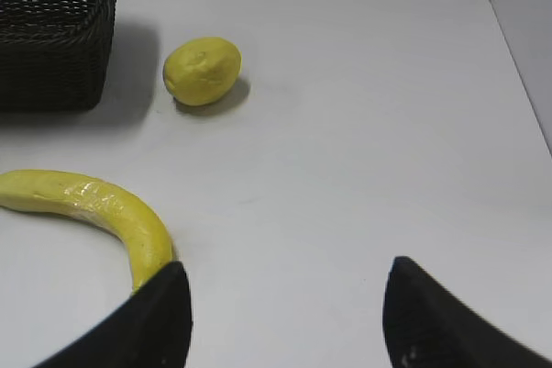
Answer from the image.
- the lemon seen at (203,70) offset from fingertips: left 84 millimeters, up 5 millimeters, forward 386 millimeters
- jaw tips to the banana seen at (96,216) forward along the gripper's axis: 242 millimeters
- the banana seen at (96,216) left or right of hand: left
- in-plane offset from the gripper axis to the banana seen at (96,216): left 157 millimeters, down 91 millimeters
